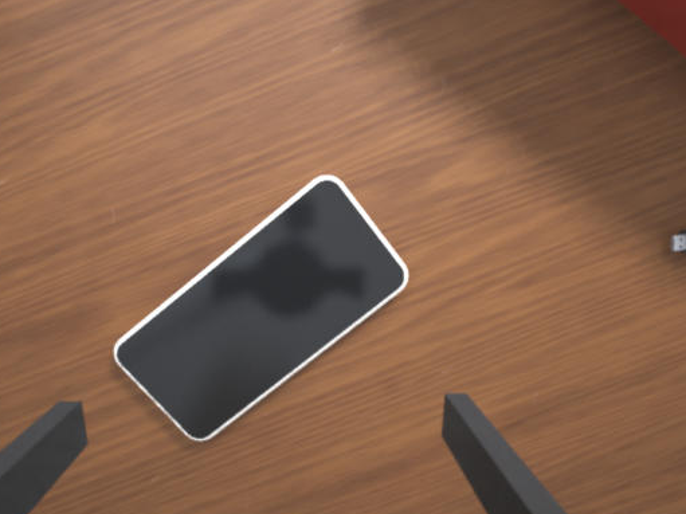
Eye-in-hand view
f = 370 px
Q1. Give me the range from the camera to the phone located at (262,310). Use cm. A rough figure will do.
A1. 18

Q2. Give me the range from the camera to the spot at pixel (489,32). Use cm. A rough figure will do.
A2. 19

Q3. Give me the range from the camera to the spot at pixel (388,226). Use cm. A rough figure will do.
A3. 19

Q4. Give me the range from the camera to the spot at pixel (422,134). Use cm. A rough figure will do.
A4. 19

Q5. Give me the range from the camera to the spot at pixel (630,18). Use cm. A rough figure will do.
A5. 19

